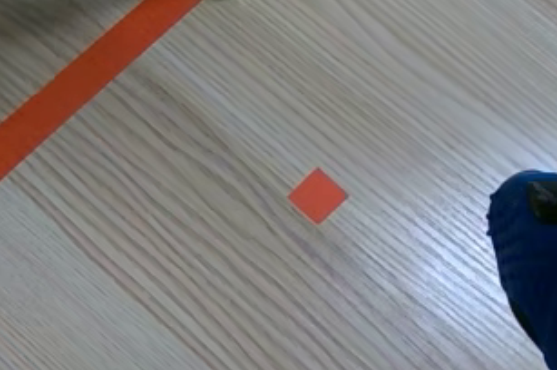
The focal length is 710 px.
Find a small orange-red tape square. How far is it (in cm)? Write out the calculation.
Position in the image: (316, 198)
Edges: (302, 181), (333, 212)
Span in pixels = √((333 - 302)² + (212 - 181)²) = 44 px
Actual span ≈ 1.9 cm
Depth = focal length × actual span / span in pixels = 710 × 1.9 / 44 = 30.7 cm
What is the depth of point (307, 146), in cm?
32.2
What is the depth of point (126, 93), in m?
0.323
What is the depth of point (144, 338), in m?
0.289
